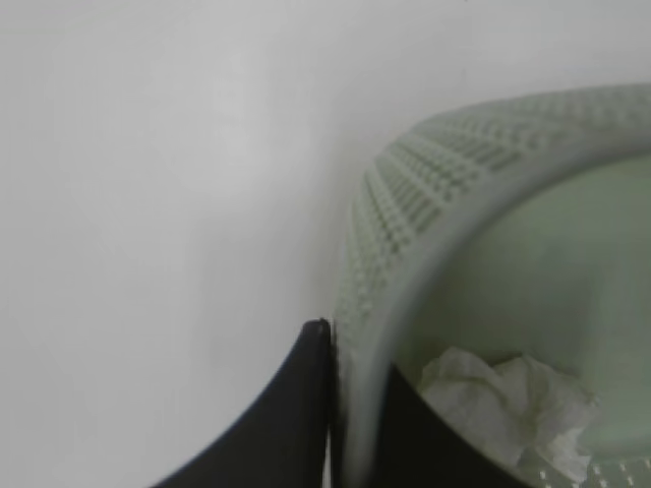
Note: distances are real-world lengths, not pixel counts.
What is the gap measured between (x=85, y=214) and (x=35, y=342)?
5.8cm

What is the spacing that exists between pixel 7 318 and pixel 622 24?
0.825ft

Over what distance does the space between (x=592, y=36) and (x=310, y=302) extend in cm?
13.9

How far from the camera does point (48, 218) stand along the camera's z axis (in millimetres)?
188

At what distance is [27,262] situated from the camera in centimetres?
19.2

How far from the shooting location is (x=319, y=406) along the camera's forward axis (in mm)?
87

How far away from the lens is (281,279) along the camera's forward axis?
19.4cm

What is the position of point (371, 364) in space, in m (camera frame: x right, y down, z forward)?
(0.008, 0.026, 0.095)

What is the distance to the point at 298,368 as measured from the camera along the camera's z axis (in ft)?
0.305

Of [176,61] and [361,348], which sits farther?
[176,61]

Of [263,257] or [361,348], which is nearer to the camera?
[361,348]

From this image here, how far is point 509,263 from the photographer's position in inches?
6.30

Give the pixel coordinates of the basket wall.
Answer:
(407, 225)

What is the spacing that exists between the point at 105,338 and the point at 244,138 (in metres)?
0.097

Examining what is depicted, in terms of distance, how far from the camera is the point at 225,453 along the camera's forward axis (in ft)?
0.223

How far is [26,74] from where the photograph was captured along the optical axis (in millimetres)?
176

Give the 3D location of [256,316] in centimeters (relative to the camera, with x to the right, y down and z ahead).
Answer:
(-2.8, 3.4, 19.8)
